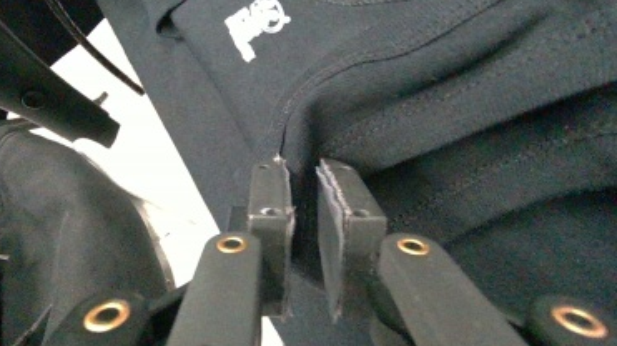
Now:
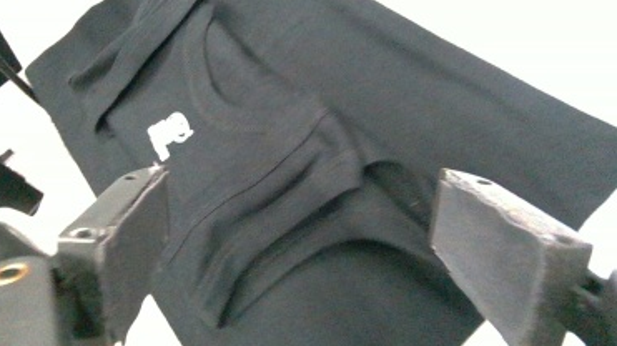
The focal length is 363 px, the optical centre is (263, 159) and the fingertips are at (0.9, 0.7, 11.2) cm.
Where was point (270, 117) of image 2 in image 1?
out of view
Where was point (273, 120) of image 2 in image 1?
out of view
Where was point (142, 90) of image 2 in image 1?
out of view
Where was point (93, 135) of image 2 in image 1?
[159, 41]
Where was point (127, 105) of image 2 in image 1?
out of view
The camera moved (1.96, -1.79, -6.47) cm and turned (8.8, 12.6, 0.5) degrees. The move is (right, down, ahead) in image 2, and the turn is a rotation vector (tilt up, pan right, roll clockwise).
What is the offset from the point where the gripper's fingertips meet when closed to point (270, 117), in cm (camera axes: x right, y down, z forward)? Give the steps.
In image 1: out of view, so can't triangulate
Estimated depth ≈ 19.2 cm
Right of the camera = (x - centre x) * depth / focal length = (270 - 263) * 19.2 / 363 = 0.4 cm
Down from the camera = (y - centre y) * depth / focal length = (117 - 159) * 19.2 / 363 = -2.2 cm
From the fingertips = (right, down, depth) - fingertips = (0.4, -2.2, 19.2) - (0.9, 0.7, 11.2) = (-0.5, -2.9, 8.0) cm
Between the fingers? no
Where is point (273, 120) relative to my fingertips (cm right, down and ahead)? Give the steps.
In image 1: out of view, so can't triangulate
Estimated depth ≈ 18.9 cm
Right of the camera = (x - centre x) * depth / focal length = (273 - 263) * 18.9 / 363 = 0.5 cm
Down from the camera = (y - centre y) * depth / focal length = (120 - 159) * 18.9 / 363 = -2.0 cm
From the fingertips = (right, down, depth) - fingertips = (0.5, -2.0, 18.9) - (0.9, 0.7, 11.2) = (-0.4, -2.7, 7.7) cm
Between the fingers? no
